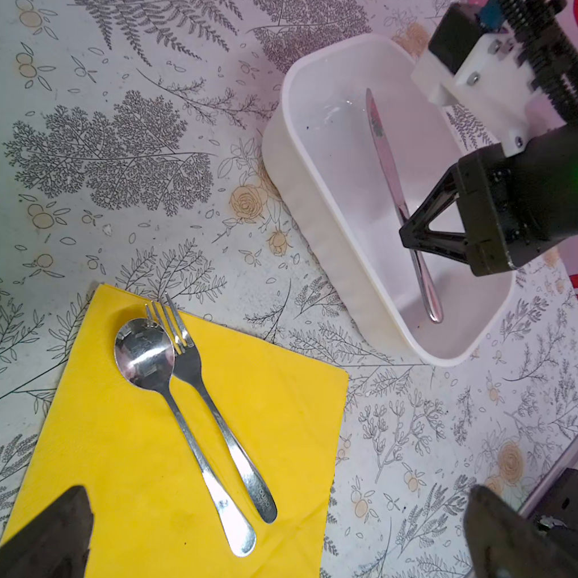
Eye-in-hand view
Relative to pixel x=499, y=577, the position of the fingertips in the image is higher.
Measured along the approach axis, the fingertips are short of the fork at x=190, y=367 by 152 millimetres.
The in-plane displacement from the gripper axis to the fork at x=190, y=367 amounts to 60 millimetres to the left and 75 millimetres down.
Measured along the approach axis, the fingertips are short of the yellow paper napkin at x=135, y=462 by 107 millimetres.
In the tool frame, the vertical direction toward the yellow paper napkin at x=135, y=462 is down.
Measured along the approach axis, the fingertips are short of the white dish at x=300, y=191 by 227 millimetres.
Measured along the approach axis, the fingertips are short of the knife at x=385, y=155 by 320 millimetres.
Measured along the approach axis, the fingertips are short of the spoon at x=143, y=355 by 128 millimetres.
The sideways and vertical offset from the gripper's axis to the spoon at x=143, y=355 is 80 millimetres to the left and 49 millimetres down.
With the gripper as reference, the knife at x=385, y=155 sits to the right.
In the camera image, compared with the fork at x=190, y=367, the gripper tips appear lower.
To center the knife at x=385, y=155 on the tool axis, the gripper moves 105 millimetres to the right and 30 millimetres up.
